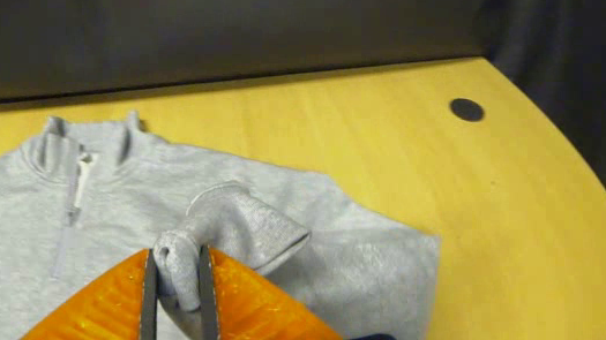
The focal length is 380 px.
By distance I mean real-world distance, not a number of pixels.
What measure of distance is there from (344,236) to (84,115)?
0.40 m

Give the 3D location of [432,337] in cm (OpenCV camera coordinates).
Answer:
(13.1, 17.4, 29.3)

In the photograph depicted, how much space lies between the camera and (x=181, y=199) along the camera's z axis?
364 mm

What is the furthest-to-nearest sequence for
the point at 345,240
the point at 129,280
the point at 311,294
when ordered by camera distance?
the point at 345,240 > the point at 311,294 > the point at 129,280

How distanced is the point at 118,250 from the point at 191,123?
228mm

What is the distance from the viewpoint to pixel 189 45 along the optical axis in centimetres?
45.1

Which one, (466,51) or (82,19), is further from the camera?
(466,51)

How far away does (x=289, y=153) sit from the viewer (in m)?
0.45

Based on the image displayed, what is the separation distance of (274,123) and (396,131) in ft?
0.55

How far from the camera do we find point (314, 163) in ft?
1.44

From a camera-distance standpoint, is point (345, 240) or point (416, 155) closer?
point (345, 240)

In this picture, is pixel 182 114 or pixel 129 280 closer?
pixel 129 280

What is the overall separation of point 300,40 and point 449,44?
28.6 cm

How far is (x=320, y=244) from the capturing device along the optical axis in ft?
1.10

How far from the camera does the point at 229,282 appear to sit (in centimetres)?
12.3

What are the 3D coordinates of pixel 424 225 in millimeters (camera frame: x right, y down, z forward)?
(133, 70, 383)

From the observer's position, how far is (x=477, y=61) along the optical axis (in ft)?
2.12

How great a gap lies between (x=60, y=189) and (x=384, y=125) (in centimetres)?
41.6

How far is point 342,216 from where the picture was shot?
14.56 inches

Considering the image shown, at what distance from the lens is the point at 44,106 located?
18.15 inches

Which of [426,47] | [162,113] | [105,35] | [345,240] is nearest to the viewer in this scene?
[345,240]

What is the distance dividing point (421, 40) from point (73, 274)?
60.1 centimetres

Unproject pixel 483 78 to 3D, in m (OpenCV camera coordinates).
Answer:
(0.339, -0.158, 0.602)
